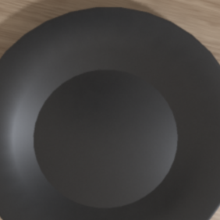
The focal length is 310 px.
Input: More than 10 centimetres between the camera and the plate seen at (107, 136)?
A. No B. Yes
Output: B
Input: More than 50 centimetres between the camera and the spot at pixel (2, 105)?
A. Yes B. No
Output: B
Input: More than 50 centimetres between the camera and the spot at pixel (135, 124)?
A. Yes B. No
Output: B
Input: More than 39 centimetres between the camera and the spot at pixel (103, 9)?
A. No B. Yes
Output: A
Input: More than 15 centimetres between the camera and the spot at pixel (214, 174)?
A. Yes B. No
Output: A
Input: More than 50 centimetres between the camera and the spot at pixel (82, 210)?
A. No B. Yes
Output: A
